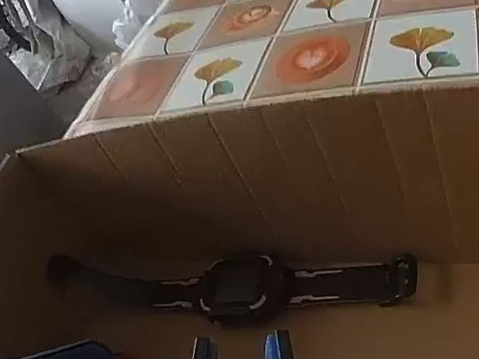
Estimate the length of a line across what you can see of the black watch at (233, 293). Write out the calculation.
Physical size ≈ 4.2 cm
Endpoints: (233, 255), (234, 328)
Size in the image = √((234 - 233)² + (328 - 255)²) = 73 px
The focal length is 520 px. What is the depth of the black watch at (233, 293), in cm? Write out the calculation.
Depth = focal length · physical size / size in the image = 520 · 4.2 / 73 = 29.9 cm
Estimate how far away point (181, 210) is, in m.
0.293
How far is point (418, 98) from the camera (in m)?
0.182
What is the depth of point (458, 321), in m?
0.233
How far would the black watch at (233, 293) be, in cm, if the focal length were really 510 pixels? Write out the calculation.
Depth = focal length · physical size / size in the image = 510 · 4.2 / 73 = 29.3 cm
